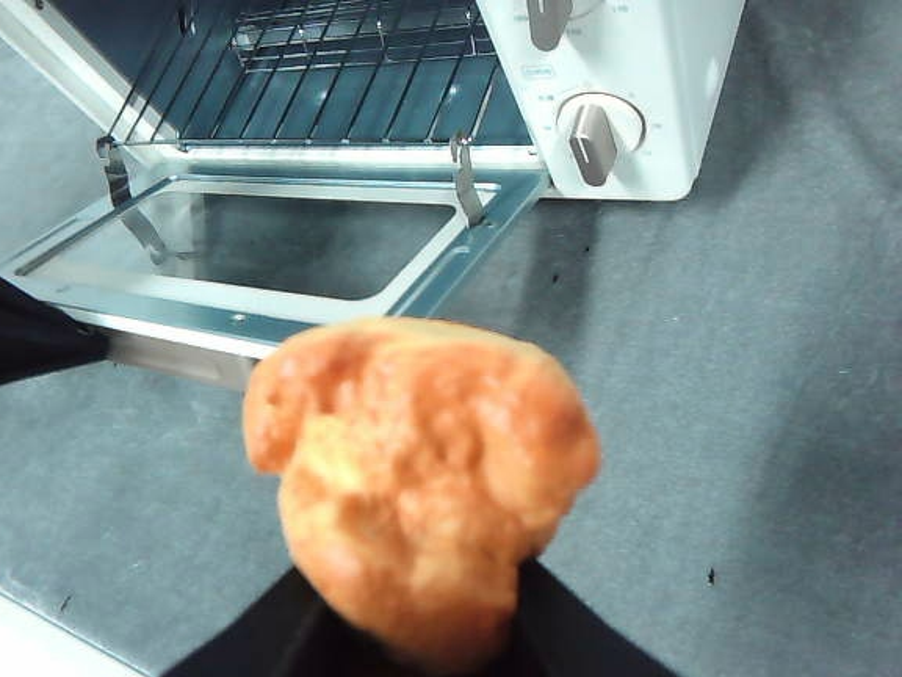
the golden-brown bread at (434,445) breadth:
43 mm
